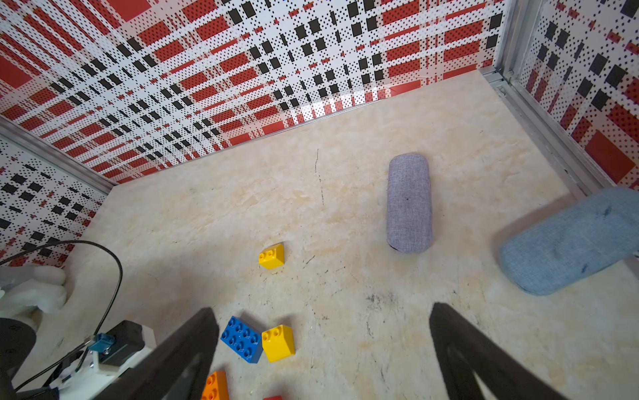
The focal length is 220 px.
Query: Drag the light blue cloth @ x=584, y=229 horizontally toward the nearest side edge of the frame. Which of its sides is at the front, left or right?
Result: right
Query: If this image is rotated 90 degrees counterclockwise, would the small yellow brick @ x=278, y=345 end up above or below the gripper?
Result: below
